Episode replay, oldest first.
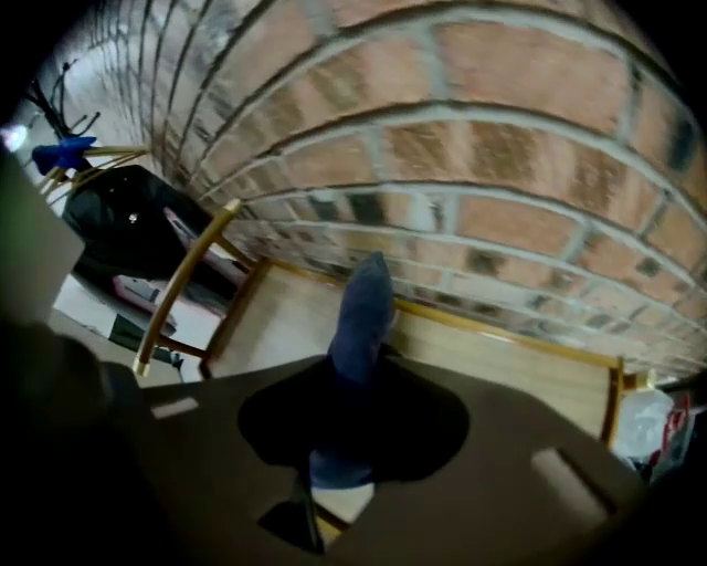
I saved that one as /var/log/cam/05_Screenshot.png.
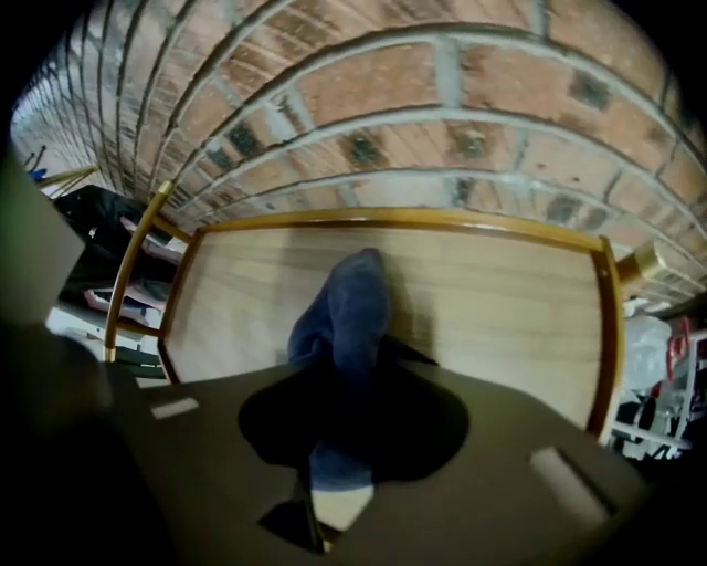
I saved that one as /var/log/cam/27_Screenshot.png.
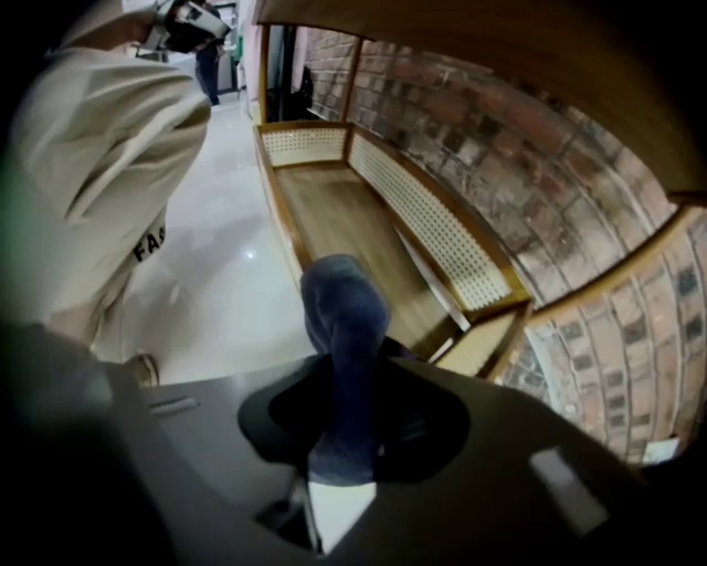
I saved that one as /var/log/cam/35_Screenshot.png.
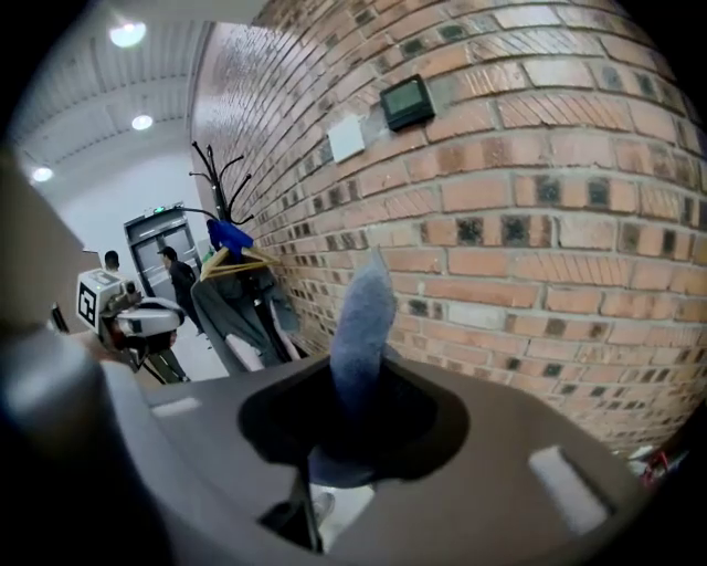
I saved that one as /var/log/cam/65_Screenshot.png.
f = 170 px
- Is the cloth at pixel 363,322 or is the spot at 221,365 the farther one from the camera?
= spot at 221,365
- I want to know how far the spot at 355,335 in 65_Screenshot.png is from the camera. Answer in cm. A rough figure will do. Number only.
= 9
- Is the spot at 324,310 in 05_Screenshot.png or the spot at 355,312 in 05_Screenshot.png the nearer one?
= spot at 355,312 in 05_Screenshot.png
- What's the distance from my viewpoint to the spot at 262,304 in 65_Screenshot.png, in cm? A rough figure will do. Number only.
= 76
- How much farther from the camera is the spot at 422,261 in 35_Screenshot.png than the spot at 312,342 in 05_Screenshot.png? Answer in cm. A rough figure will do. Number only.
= 15
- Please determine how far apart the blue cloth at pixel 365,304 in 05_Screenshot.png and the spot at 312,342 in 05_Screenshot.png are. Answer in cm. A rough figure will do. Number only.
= 16
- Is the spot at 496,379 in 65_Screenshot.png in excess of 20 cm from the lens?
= yes
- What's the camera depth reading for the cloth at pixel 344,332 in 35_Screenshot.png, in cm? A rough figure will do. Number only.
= 10
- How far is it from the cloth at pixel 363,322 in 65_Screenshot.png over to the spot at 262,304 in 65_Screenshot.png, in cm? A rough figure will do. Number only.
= 81
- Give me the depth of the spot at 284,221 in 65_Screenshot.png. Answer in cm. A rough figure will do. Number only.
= 64
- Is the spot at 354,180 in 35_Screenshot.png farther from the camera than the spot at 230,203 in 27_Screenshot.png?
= yes
